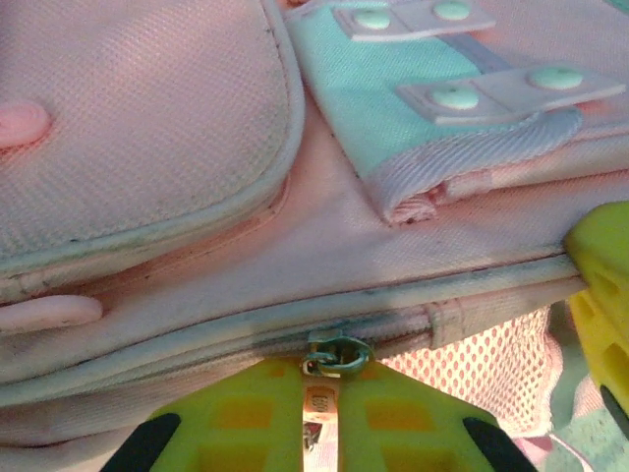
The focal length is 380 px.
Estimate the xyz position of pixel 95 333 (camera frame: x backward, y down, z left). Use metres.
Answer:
(-0.079, 0.021, 0.046)

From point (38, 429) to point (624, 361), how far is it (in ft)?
0.42

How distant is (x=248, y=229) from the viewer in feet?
0.30

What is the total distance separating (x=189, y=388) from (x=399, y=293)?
0.05m

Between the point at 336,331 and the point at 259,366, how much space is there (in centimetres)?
1.8

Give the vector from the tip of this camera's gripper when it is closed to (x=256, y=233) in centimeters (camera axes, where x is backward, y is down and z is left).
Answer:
(0.0, -3.5, 1.6)

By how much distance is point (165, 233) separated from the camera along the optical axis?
8.3 cm

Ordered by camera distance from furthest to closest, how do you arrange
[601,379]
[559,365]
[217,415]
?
[559,365] > [601,379] > [217,415]

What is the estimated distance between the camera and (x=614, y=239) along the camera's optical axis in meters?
0.08

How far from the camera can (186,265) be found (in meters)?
0.09

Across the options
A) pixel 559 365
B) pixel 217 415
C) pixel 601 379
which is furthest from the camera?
pixel 559 365

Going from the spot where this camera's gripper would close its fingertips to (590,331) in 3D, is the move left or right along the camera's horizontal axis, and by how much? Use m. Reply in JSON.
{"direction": "right", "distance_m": 0.061}

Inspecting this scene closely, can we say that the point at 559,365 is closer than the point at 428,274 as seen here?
No

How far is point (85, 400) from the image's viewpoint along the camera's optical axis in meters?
0.09

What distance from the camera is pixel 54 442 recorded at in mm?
88

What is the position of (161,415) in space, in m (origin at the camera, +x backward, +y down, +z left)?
(-0.063, 0.030, 0.026)

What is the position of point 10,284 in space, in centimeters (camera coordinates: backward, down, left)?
(-7.8, 1.0, 6.2)

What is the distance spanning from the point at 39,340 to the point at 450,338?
0.289 feet

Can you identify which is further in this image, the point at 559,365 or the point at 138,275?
the point at 559,365

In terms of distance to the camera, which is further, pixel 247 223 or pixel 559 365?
pixel 559 365

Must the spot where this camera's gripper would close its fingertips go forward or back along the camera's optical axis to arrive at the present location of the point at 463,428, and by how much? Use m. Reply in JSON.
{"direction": "back", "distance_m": 0.034}

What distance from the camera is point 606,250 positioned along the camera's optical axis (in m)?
0.07

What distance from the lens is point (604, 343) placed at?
8.1cm

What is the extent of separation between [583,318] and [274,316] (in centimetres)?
7.0

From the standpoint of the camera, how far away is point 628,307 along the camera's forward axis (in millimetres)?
70

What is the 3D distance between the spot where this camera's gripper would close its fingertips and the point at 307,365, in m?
0.02
